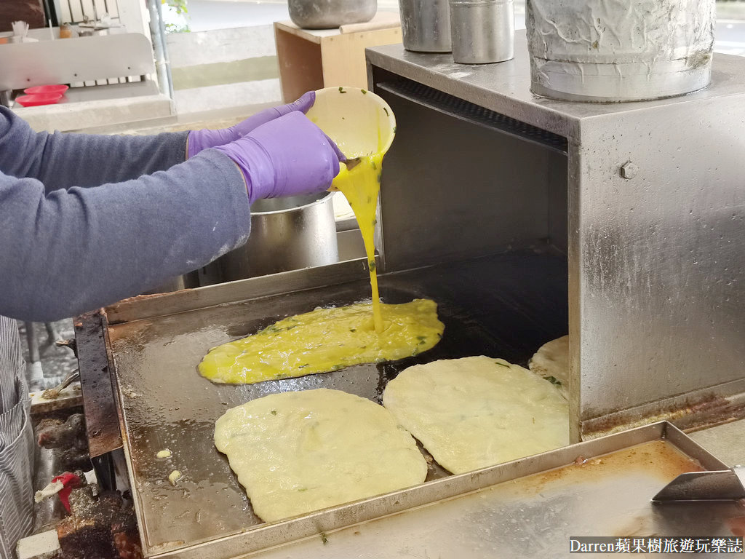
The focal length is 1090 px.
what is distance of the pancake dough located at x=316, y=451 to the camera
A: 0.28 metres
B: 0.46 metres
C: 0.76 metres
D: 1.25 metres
D: 1.25 metres
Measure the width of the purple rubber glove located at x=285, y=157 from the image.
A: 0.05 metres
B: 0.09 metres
B: 0.09 metres
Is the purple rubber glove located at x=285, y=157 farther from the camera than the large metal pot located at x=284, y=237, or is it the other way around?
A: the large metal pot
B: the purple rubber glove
A: the large metal pot
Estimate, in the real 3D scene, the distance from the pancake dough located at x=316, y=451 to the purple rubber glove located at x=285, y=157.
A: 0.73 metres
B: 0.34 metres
B: 0.34 metres
